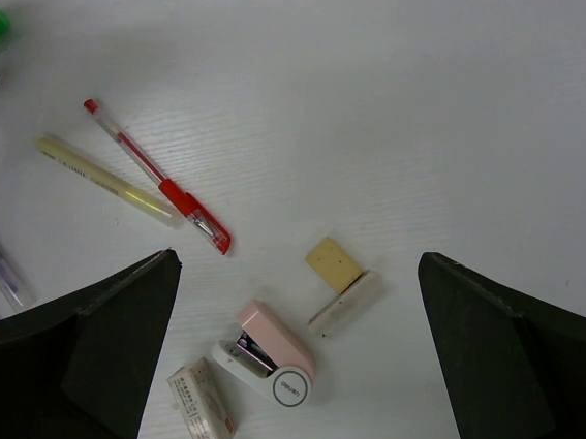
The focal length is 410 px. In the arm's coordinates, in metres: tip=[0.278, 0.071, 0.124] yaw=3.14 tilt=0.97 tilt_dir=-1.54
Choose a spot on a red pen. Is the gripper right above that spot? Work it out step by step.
Red pen: at (190, 208)
Going straight down, the gripper lands at: (307, 255)
Error right in the picture ≈ -0.078 m
Error up in the picture ≈ 0.032 m
Picture right, in the arm's axes = (cos(yaw), sin(yaw)) = (cos(3.14), sin(3.14)) = (-1.000, 0.002)
Picture up, in the arm's axes = (-sin(yaw), cos(yaw)) = (-0.002, -1.000)
Move = error right × picture right + error up × picture up = -0.078 × (-1.000, 0.002) + 0.032 × (-0.002, -1.000) = (0.078, -0.032) m
Goal = tip + move = (0.278, 0.071) + (0.078, -0.032) = (0.356, 0.039) m
Length of the move = √(0.078² + (-0.032)²) = 0.084 m
Lined up (within 0.02 m)? 0.084 ≥ 0.02, so no
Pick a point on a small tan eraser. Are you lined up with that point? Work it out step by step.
Small tan eraser: at (328, 259)
Going straight down, the gripper lands at: (307, 255)
Error right in the picture ≈ 0.013 m
Error up in the picture ≈ -0.003 m
Picture right, in the arm's axes = (cos(yaw), sin(yaw)) = (cos(3.14), sin(3.14)) = (-1.000, 0.002)
Picture up, in the arm's axes = (-sin(yaw), cos(yaw)) = (-0.002, -1.000)
Move = error right × picture right + error up × picture up = 0.013 × (-1.000, 0.002) + (-0.003) × (-0.002, -1.000) = (-0.013, 0.003) m
Goal = tip + move = (0.278, 0.071) + (-0.013, 0.003) = (0.265, 0.074) m
Length of the move = √((-0.013)² + 0.003²) = 0.013 m
Lined up (within 0.02 m)? 0.013 < 0.02, so yes
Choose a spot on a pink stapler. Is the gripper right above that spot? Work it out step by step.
Pink stapler: at (269, 359)
Going straight down, the gripper lands at: (307, 255)
Error right in the picture ≈ -0.023 m
Error up in the picture ≈ -0.063 m
Picture right, in the arm's axes = (cos(yaw), sin(yaw)) = (cos(3.14), sin(3.14)) = (-1.000, 0.002)
Picture up, in the arm's axes = (-sin(yaw), cos(yaw)) = (-0.002, -1.000)
Move = error right × picture right + error up × picture up = -0.023 × (-1.000, 0.002) + (-0.063) × (-0.002, -1.000) = (0.023, 0.063) m
Goal = tip + move = (0.278, 0.071) + (0.023, 0.063) = (0.301, 0.134) m
Length of the move = √(0.023² + 0.063²) = 0.067 m
Lined up (within 0.02 m)? 0.067 ≥ 0.02, so no
